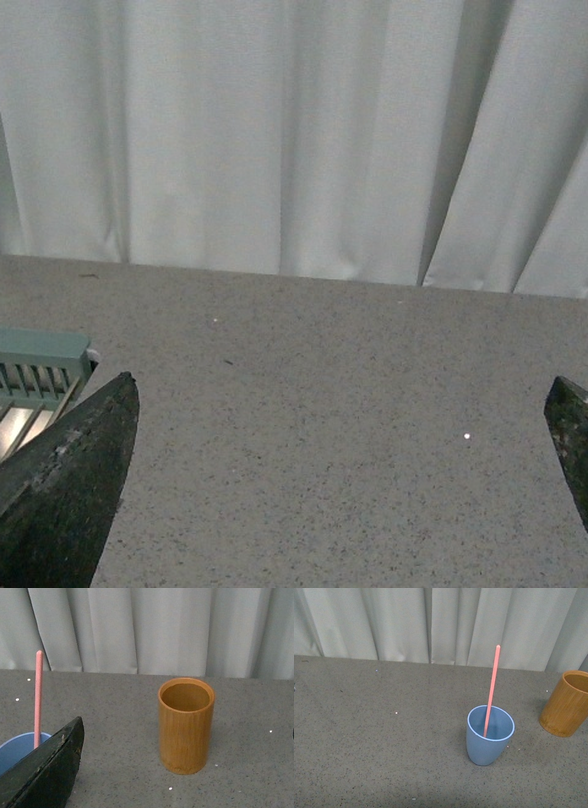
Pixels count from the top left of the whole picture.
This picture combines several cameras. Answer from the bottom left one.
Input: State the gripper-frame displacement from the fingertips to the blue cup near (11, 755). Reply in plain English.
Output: 7.9 in to the left, 7.5 in down and 5.7 in forward in the gripper frame.
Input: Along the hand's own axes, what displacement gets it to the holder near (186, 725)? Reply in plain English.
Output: To get to the holder near (186, 725): 0.9 in to the right, 6.7 in down and 7.1 in forward.
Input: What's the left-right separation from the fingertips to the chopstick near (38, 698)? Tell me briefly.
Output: Approximately 5.7 in to the left.
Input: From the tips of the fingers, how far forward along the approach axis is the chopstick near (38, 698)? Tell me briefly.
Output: About 5.8 in, forward only.
